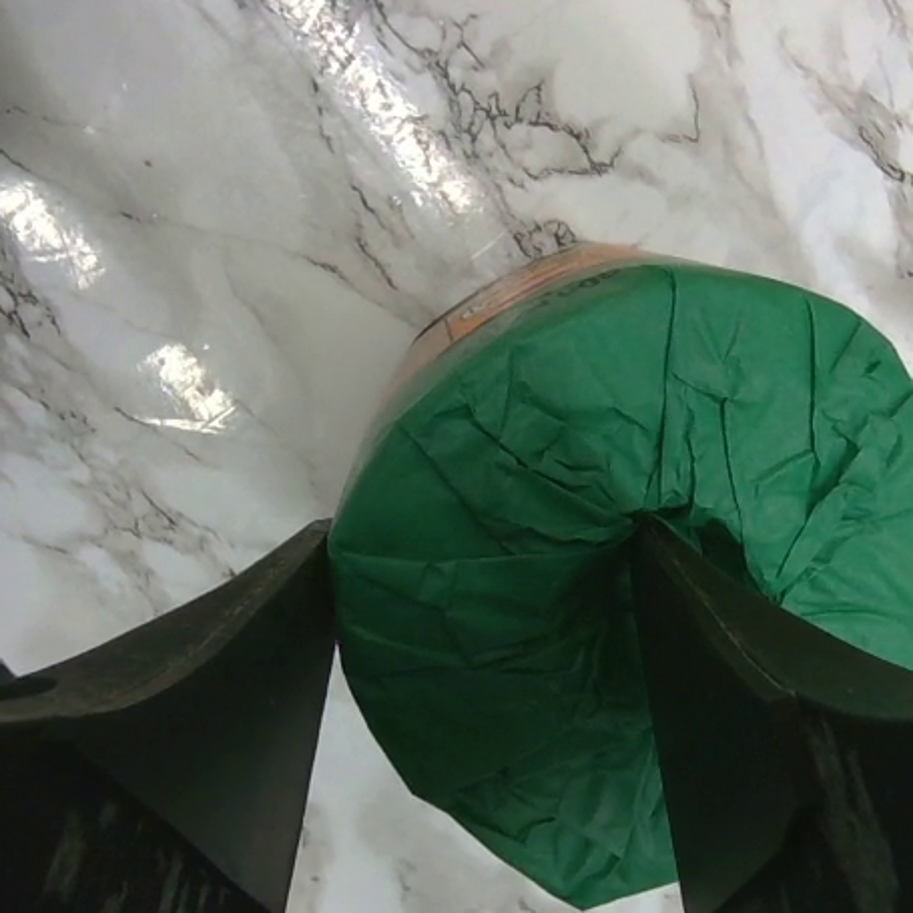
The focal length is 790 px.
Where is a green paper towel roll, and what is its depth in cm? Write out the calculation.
Pixel: (673, 490)
Edges: (376, 737), (888, 343)
Apparent size = √((888 − 376)² + (737 − 343)²) = 646 px
Physical size ≈ 11.1 cm
Distance = focal length × physical size / apparent size = 790 × 11.1 / 646 = 13.6 cm
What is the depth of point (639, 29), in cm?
21.6
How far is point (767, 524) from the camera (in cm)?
13.2
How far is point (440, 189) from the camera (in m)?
0.217
